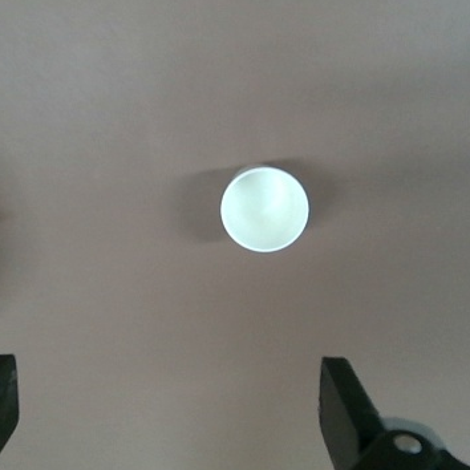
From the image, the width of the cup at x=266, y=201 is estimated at 9 cm.
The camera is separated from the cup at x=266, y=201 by 52 cm.
